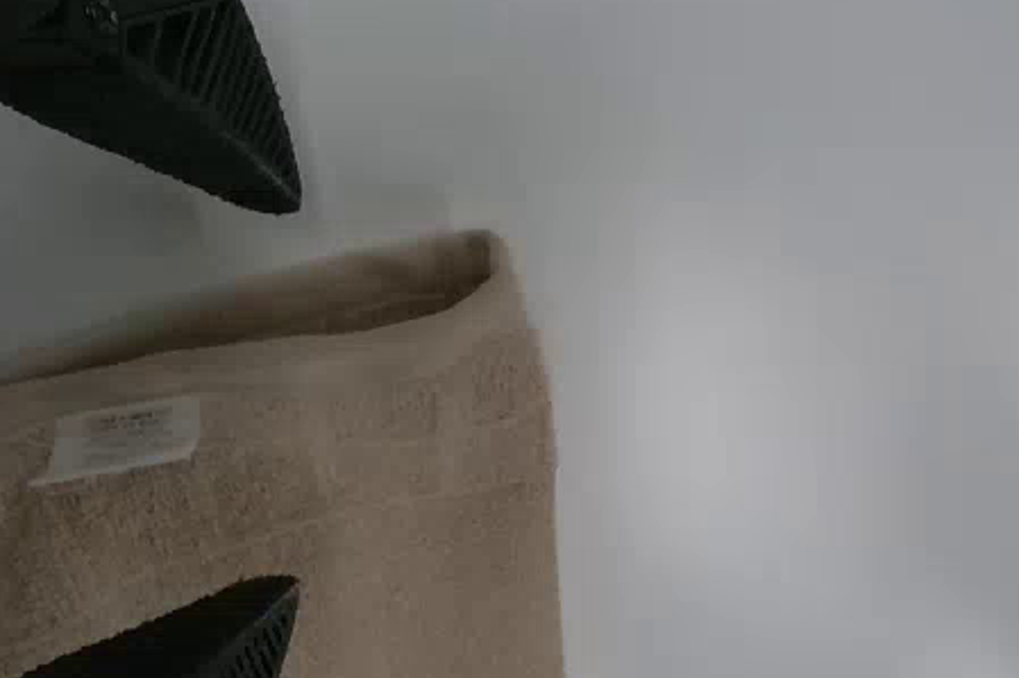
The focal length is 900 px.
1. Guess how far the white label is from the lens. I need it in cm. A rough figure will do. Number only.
18
